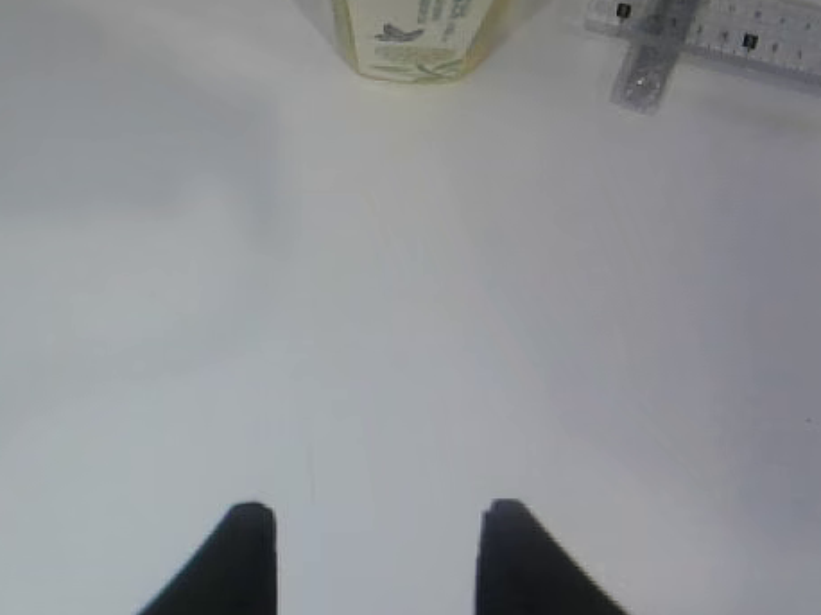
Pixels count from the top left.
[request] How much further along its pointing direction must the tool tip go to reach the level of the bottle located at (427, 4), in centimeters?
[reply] About 17.7 cm.
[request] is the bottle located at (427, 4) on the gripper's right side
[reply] Yes.
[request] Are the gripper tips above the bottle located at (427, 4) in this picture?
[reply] No.
